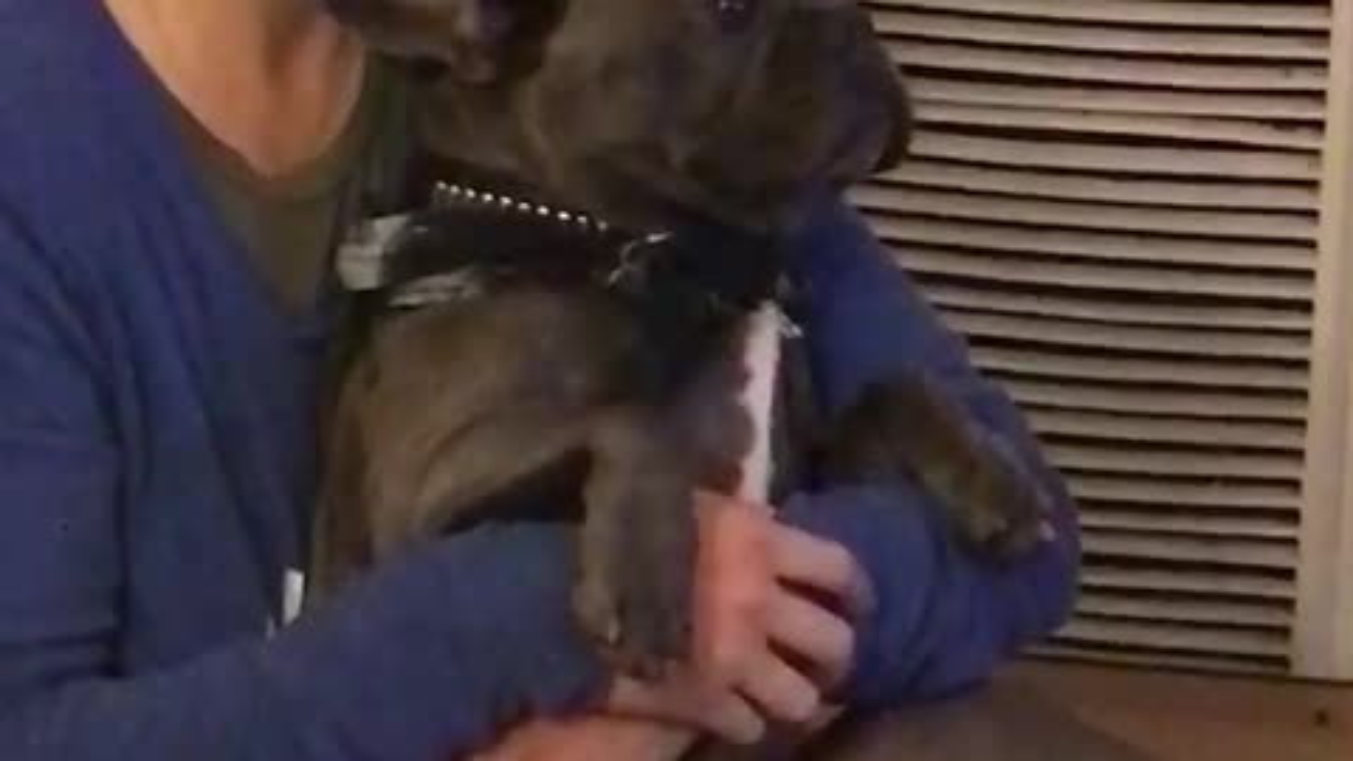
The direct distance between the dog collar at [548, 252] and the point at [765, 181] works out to 0.12 m.
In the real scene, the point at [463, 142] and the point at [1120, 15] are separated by 0.87 m, point to point.
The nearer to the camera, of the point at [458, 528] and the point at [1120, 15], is the point at [458, 528].
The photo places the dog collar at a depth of 2.36 m.
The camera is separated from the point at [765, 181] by 2.36 m.
